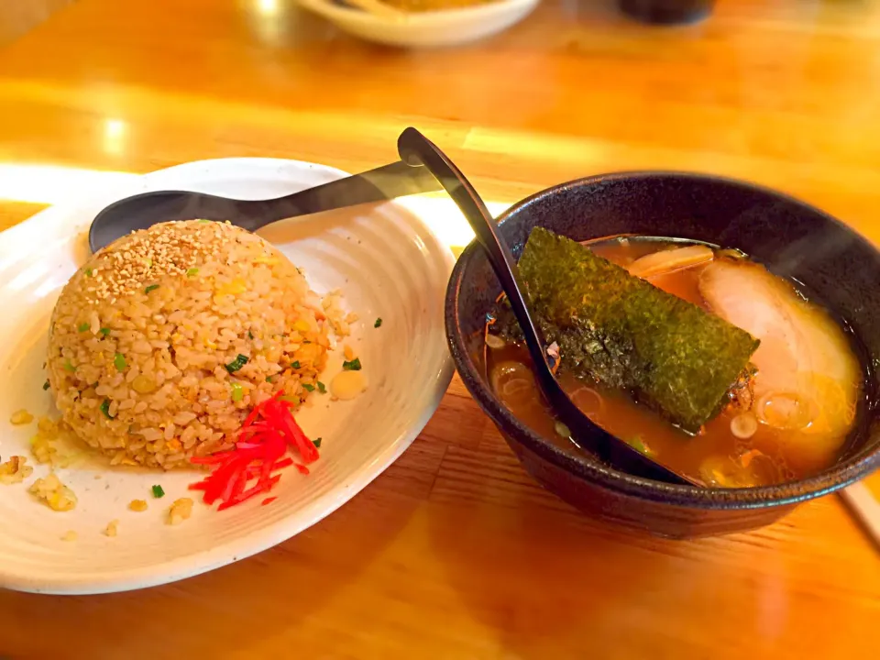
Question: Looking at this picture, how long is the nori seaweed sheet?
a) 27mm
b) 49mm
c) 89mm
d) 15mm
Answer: c

